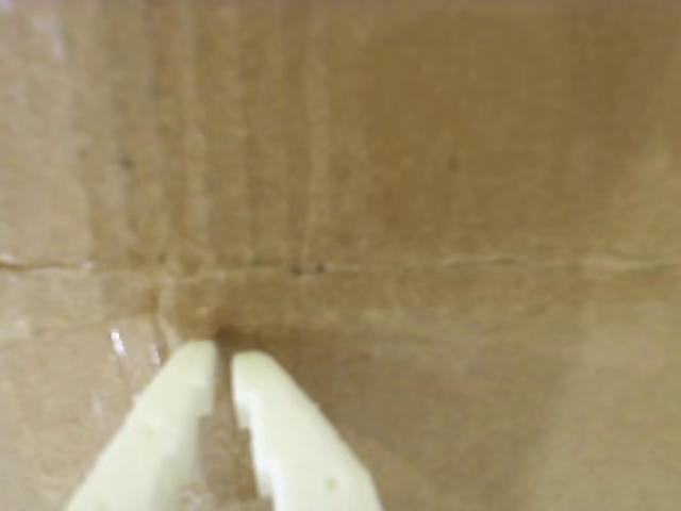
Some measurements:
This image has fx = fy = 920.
- How far from the camera would you say the point at column 9, row 132 is, in meters? Round it.
- 0.09 metres
- need distance the point at column 145, row 236 to the point at column 433, row 49
I need it in meters. Round it.
- 0.04 metres
- What is the depth value of the point at column 149, row 61, in meters? Round it.
- 0.09 metres
- Estimate depth: the point at column 433, row 49. I need it in meters. Round it.
- 0.09 metres
